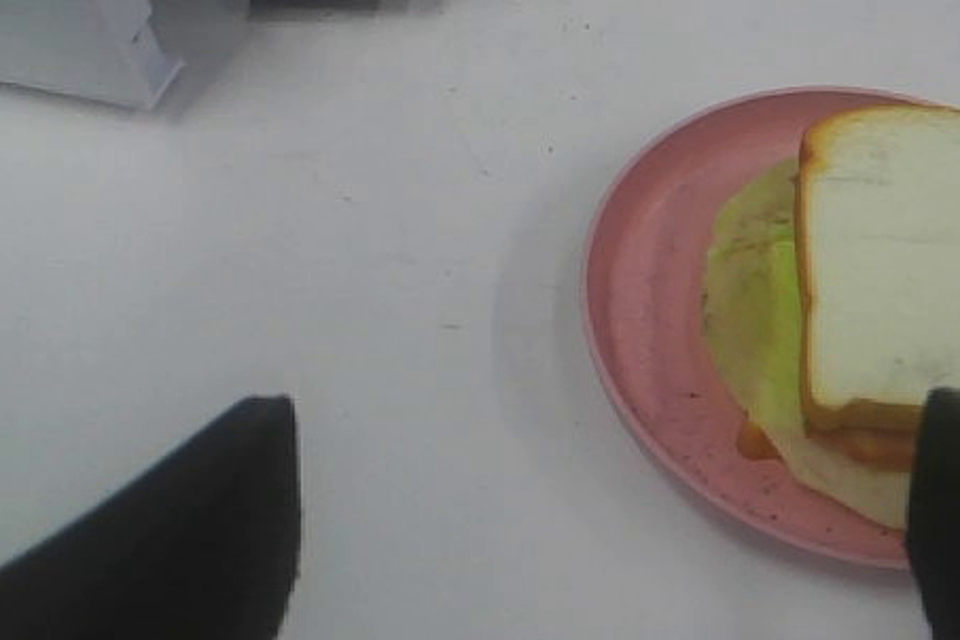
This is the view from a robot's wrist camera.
The approach-axis offset between the TCP and the sandwich at (x=946, y=289) is 23 centimeters.
The lateral move that lines the hand up with the sandwich at (x=946, y=289) is 12 centimeters to the right.
